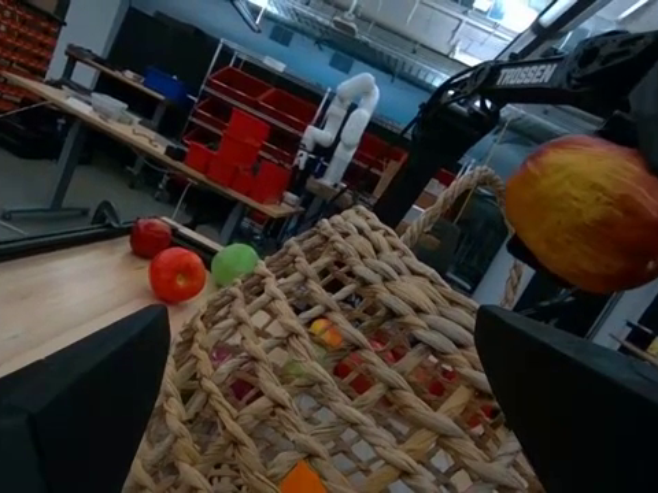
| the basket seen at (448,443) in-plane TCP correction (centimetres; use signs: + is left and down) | -4.1, +5.2 |
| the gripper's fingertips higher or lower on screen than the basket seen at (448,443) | higher |
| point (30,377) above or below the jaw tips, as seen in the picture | below |
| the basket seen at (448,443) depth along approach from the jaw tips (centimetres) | 1.7 |
